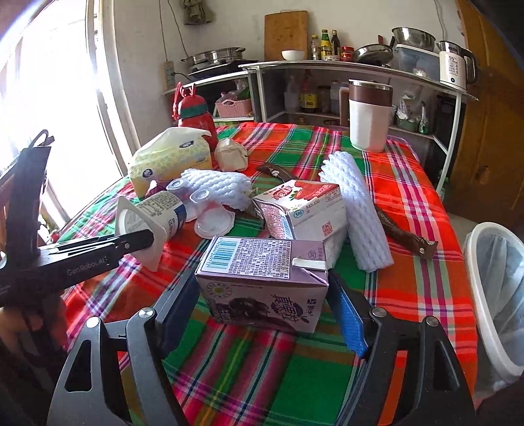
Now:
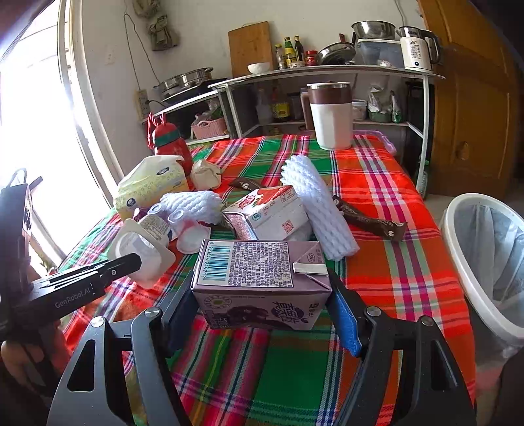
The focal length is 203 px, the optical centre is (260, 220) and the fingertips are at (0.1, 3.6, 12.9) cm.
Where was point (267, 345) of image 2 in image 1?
[290, 354]
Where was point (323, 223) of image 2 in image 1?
[363, 230]
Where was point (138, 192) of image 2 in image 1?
[157, 163]
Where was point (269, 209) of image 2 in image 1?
[312, 207]
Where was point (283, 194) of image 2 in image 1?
[328, 193]
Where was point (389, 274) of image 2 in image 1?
[416, 292]
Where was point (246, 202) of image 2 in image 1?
[281, 193]
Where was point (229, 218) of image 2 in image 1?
[261, 208]
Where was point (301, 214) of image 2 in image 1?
[342, 217]
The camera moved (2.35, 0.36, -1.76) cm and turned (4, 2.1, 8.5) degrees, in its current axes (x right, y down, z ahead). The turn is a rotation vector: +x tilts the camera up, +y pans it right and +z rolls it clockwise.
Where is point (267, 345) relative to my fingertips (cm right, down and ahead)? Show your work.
Same point in image 1: (290, 354)
Lens distortion: too large to triangulate
Depth by eye ~ 12.2 cm
Right of the camera ~ 0.5 cm
Down from the camera ~ 8.7 cm
Offset = (right, down, depth) - fingertips = (0.5, 8.7, 12.2) - (0.1, 3.6, 12.9) = (0.4, 5.1, -0.7) cm
Between the fingers? no
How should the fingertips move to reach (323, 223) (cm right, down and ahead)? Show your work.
Same point in image 1: (363, 230)
Lens distortion: too large to triangulate
Depth by eye ~ 16.2 cm
Right of the camera ~ 5.2 cm
Down from the camera ~ 0.2 cm
Offset = (right, down, depth) - fingertips = (5.2, 0.2, 16.2) - (0.1, 3.6, 12.9) = (5.1, -3.4, 3.3) cm
Between the fingers? no
